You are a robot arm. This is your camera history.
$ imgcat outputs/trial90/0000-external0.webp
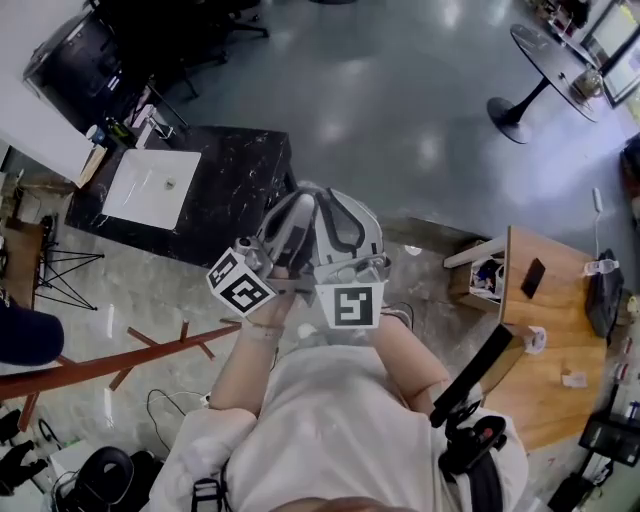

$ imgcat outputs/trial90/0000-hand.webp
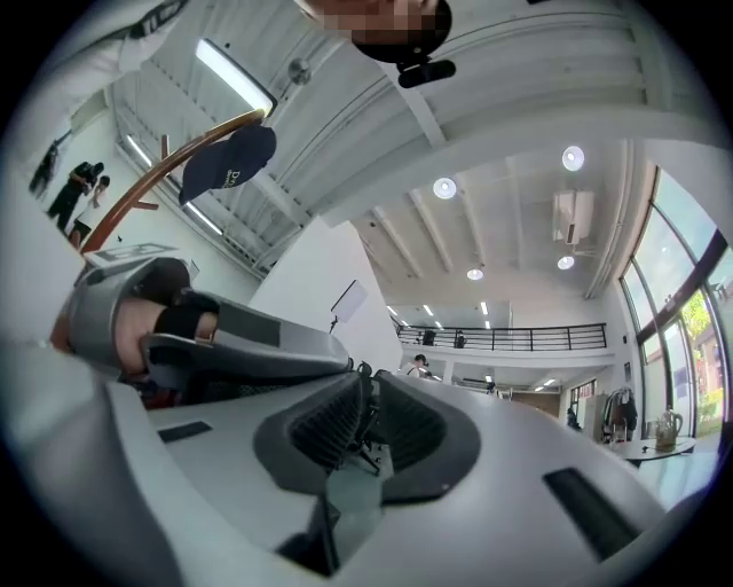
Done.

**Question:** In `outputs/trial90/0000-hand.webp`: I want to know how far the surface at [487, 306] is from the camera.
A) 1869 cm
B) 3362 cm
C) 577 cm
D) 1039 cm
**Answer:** C)

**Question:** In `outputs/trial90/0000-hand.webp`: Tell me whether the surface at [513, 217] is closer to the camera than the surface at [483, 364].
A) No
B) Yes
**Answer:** B)

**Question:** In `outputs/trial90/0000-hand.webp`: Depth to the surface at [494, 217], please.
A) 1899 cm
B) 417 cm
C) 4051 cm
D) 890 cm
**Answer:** B)

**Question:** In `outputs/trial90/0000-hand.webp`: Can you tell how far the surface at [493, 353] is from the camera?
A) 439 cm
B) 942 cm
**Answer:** A)

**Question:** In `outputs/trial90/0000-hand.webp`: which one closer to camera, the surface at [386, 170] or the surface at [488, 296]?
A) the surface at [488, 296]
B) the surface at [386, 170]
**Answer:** B)

